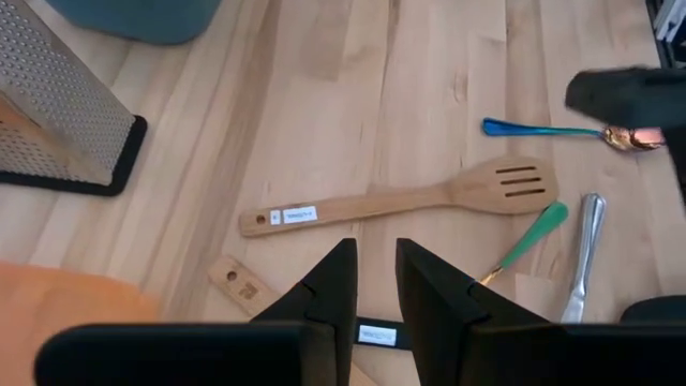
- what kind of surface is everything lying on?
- a light wooden tabletop
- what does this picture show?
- a robot gripper's dark jaws over a wooden surface with a slotted wooden spatula, a grater and some other utensils.
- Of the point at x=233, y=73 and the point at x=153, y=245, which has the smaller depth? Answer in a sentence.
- The point at x=153, y=245 is the nearer one.
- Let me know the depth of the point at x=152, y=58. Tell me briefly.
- Approximately 344 mm.
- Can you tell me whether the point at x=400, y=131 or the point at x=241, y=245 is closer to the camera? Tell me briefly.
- Closer: the point at x=241, y=245
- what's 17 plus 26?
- 43
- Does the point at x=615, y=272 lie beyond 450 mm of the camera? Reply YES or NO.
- NO
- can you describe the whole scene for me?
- black gripper jaws reach in from the bottom over a light wood surface. a slotted wooden spatula lies in the middle, with a colourful metallic spoon, a green-handled utensil and a silver handle to its right. a metal grater stands on the left, near a blue-grey object at the top and something orange below.
